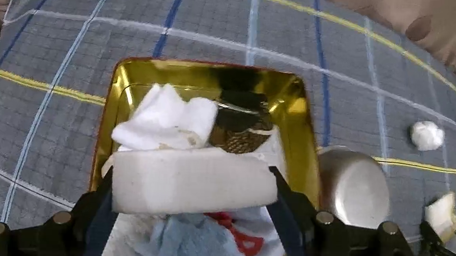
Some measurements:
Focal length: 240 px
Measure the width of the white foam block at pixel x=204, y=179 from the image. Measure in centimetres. 2.7
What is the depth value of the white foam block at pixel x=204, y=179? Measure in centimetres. 9.7
